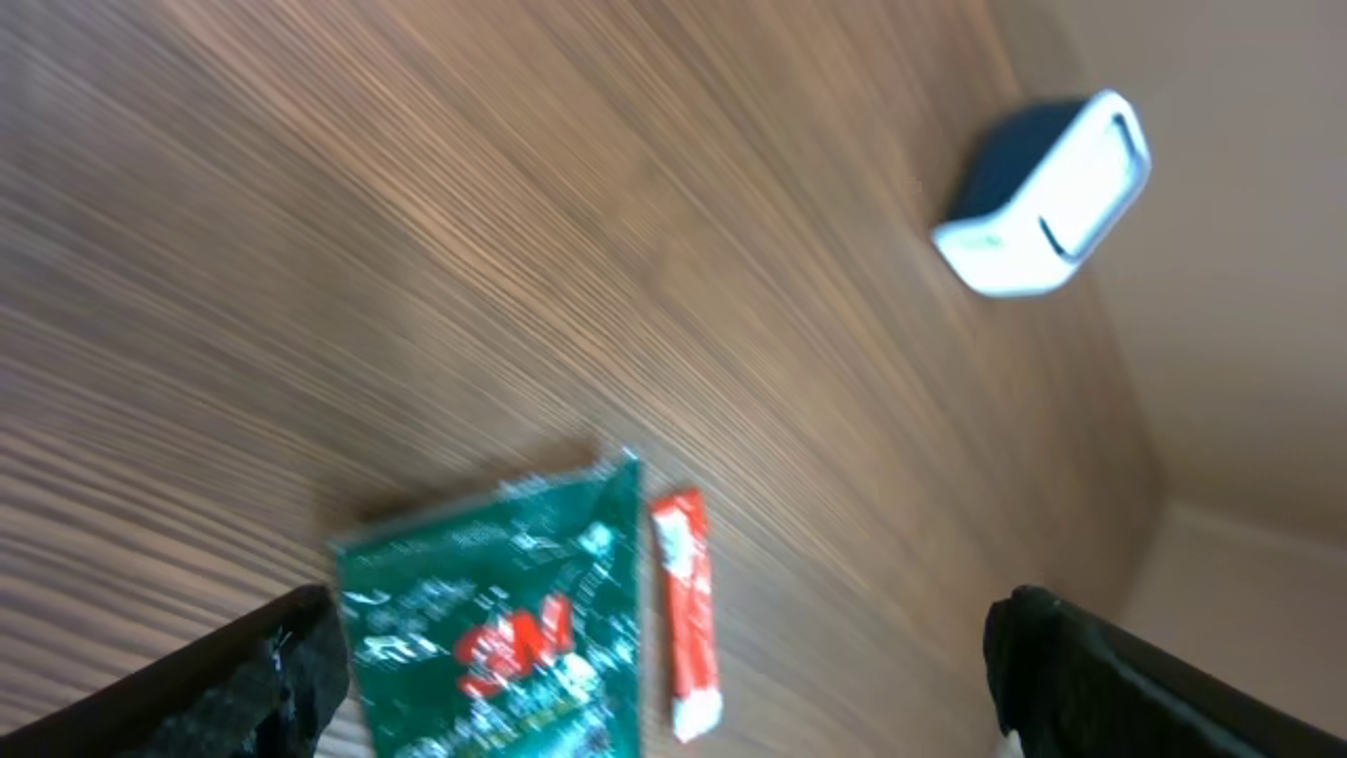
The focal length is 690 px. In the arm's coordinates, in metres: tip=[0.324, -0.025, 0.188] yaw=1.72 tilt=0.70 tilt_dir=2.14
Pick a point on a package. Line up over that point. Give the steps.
Package: at (493, 588)
Going straight down, the gripper lands at: (337, 386)
Error right in the image ~ 0.050 m
Error up in the image ~ -0.089 m
Image right, in the arm's axes = (cos(yaw), sin(yaw)) = (cos(1.72), sin(1.72)) = (-0.149, 0.989)
Image up, in the arm's axes = (-sin(yaw), cos(yaw)) = (-0.989, -0.149)
Move = error right * image right + error up * image up = 0.050 * (-0.149, 0.989) + (-0.089) * (-0.989, -0.149) = (0.081, 0.063) m
Target = tip + move = (0.324, -0.025) + (0.081, 0.063) = (0.405, 0.038) m
Length of the move = sqrt(0.081**2 + 0.063**2) = 0.103 m
Lined up before the move (within 0.02 m)? 0.103 >= 0.02, so no
